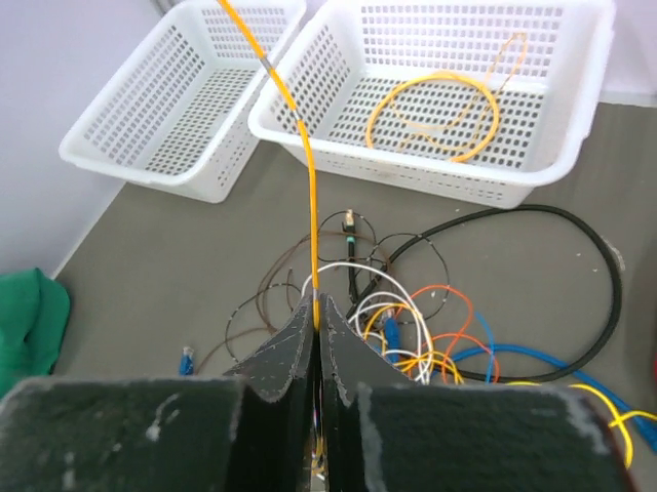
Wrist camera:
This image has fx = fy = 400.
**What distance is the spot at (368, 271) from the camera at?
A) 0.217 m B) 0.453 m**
B

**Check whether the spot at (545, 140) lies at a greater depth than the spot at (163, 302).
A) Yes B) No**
B

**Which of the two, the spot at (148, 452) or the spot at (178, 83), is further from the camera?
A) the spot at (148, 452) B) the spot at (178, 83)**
B

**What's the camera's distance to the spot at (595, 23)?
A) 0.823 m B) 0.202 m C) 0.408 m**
C

